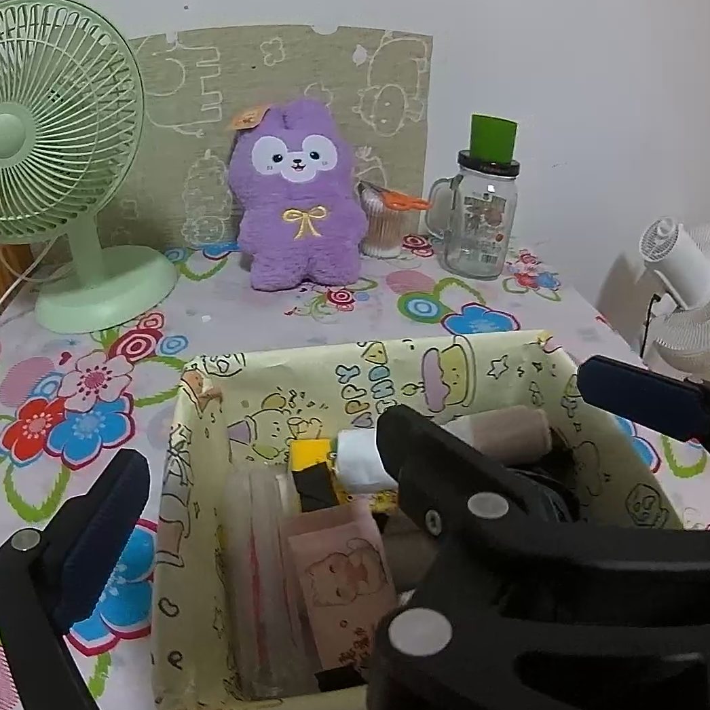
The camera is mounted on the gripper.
[request] Measure the width of the purple plush toy seen at [290, 167] from the image. Use cm.
[reply] 12.0
[request] how far is the box seen at [241, 406] from the green desk fan seen at [26, 103] in real life
Use cm.
[reply] 26.4
